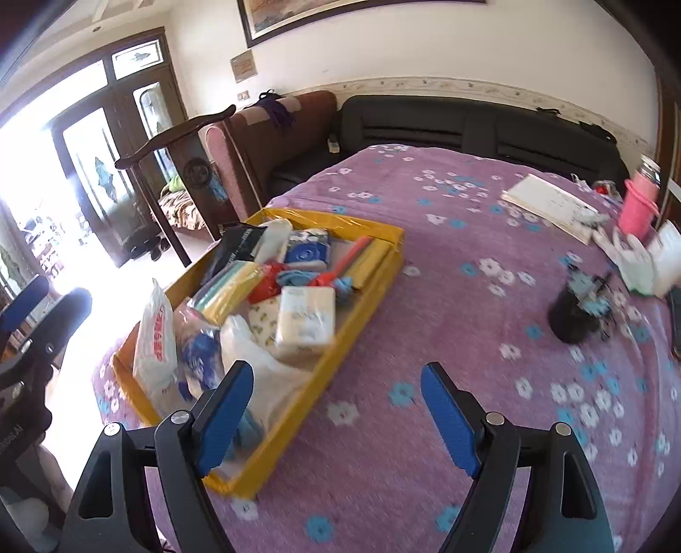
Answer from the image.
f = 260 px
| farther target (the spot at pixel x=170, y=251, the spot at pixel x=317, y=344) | the spot at pixel x=170, y=251 |
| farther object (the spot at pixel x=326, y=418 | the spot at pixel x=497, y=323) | the spot at pixel x=497, y=323 |
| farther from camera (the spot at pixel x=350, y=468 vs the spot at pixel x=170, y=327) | the spot at pixel x=170, y=327 |
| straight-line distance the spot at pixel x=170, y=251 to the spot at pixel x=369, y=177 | 2263 millimeters |
